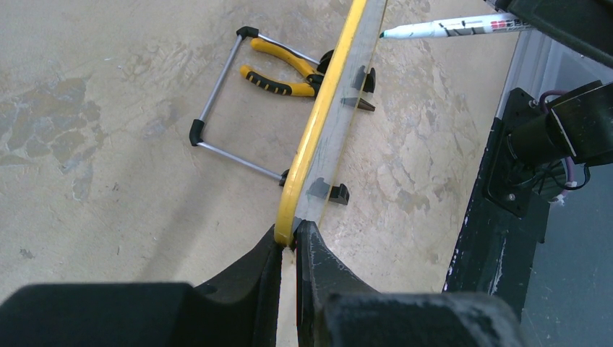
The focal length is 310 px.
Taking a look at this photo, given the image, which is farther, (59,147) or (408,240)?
(408,240)

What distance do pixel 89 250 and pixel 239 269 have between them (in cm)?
23.8

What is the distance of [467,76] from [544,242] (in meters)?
0.257

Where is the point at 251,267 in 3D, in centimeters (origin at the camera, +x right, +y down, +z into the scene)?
(-1.7, 2.6, 8.9)

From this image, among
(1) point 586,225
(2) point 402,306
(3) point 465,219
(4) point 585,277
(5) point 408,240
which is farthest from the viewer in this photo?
(1) point 586,225

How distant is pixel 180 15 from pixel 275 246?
32.8 centimetres

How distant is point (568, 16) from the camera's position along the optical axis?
0.543 ft

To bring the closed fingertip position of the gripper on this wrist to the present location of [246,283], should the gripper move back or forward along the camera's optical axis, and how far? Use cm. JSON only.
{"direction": "back", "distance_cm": 7.1}

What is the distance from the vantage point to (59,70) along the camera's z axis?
28.2 cm

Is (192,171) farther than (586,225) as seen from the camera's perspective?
No

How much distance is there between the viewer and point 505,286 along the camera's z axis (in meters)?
0.378

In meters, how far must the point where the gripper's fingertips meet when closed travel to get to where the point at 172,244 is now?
0.178

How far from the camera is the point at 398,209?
0.363 meters

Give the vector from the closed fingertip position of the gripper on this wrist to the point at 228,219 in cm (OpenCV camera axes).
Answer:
(-7.1, 1.7, 15.0)

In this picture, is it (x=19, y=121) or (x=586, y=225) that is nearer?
(x=19, y=121)

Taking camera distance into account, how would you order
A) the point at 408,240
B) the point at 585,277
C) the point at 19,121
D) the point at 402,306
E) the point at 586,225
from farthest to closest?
the point at 586,225 > the point at 585,277 > the point at 408,240 > the point at 19,121 > the point at 402,306

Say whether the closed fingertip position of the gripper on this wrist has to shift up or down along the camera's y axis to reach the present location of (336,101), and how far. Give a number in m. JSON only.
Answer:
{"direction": "up", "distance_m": 0.055}

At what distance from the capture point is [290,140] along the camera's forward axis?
34.0 cm

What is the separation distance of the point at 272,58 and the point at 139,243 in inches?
9.43

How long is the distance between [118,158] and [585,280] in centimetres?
59.4

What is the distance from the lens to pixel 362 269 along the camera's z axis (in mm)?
331

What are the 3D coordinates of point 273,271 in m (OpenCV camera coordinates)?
(-0.011, 0.027, 0.087)

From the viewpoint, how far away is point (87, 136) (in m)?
0.276

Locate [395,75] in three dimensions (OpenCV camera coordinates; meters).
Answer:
(0.113, -0.134, 0.413)

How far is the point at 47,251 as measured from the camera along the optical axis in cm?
24.6

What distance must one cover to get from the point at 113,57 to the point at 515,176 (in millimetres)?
504

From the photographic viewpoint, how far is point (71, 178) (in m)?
0.265
